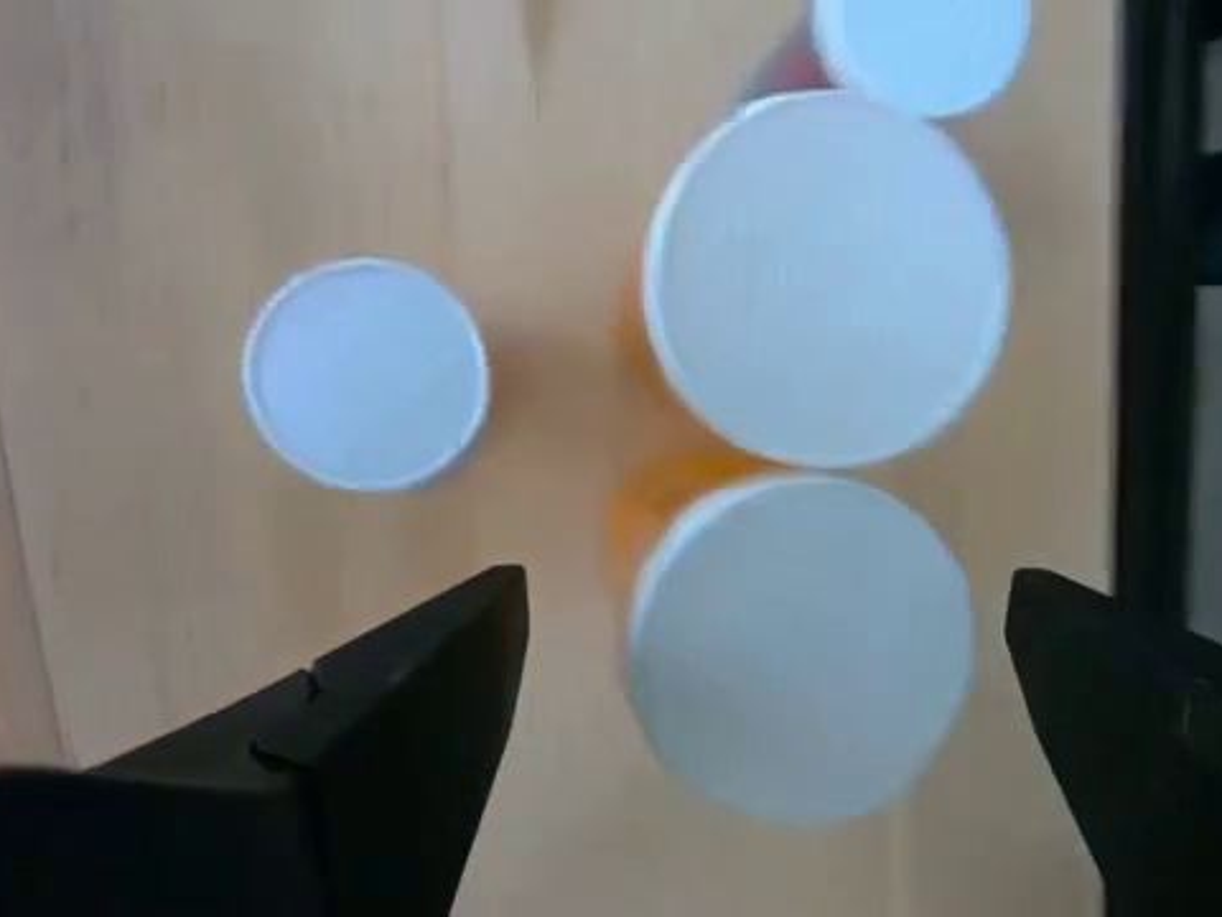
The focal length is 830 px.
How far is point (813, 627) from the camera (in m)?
0.091
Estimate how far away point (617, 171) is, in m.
0.160
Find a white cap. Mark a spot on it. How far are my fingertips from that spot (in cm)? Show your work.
Where the fingertips would meet: at (787, 609), depth ≈ 11.0 cm
White cap: at (362, 360), depth ≈ 8.4 cm
Ahead = object depth - fingertip depth = 8.4 - 11.0 = -2.6 cm
Right of the fingertips ≈ -4.6 cm
Down from the fingertips ≈ -3.0 cm
Straight-line distance = √(ahead² + right² + down²) = √((-2.6)² + (-4.6)² + (-3.0)²) = 6.1 cm
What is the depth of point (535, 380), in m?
0.161
